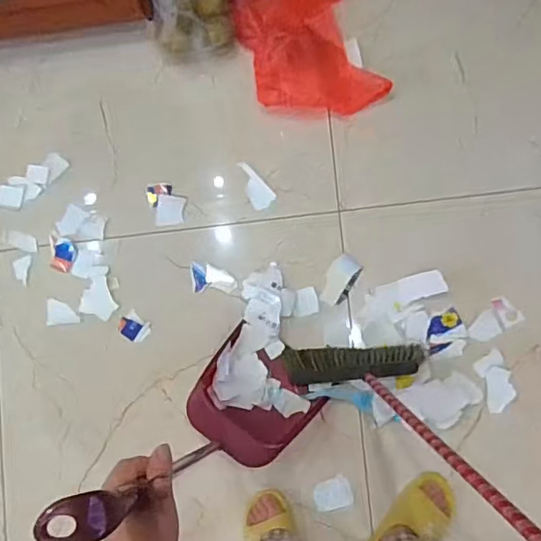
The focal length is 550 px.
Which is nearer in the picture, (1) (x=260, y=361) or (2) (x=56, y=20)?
(1) (x=260, y=361)

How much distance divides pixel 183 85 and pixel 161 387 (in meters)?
0.67

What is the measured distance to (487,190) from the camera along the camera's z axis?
4.095 feet

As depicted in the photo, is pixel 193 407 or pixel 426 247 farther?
pixel 426 247

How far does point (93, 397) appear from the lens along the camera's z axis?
117.0 cm

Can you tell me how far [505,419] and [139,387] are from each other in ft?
2.54

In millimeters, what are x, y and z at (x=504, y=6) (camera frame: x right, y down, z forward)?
(500, -554, 1311)

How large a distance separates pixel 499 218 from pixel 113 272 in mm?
828

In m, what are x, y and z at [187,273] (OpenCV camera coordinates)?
(-0.186, 0.015, 1.211)

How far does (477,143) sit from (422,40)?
9.91 inches

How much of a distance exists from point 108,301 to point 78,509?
3.011ft

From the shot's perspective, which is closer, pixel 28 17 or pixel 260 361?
pixel 260 361

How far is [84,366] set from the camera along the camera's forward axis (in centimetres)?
118.3

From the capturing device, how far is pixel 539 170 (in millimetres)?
1249

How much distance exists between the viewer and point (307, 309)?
46.33 inches

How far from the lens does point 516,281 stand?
116.5 centimetres

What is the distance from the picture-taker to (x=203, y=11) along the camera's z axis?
4.215 ft

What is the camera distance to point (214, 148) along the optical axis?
1.26 metres

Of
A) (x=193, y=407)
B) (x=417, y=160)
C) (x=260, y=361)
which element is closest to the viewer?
(x=193, y=407)

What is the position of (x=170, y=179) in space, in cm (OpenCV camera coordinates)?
(-22.8, -19.3, 125.5)

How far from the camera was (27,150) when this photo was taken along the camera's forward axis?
51.00 inches

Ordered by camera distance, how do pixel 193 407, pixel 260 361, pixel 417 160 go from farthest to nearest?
pixel 417 160
pixel 260 361
pixel 193 407

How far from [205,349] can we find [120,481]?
0.75 meters
